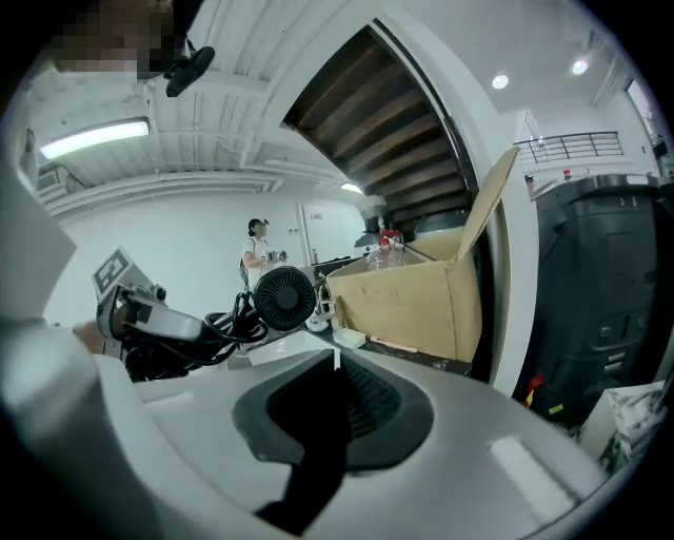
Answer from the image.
Estimate the distance between the camera and the spot at (349, 187).
Options: 4.8 m | 2.0 m | 3.1 m | 7.5 m
3.1 m
Estimate the distance between the camera and the spot at (336, 240).
Options: 1.6 m | 2.4 m | 3.4 m
3.4 m
Estimate the distance between the camera and the spot at (359, 120).
Options: 2.4 m | 0.4 m | 1.3 m | 0.7 m
1.3 m
Estimate the distance between the camera and the spot at (192, 297).
Options: 1.8 m | 3.9 m | 1.2 m | 2.6 m
1.8 m
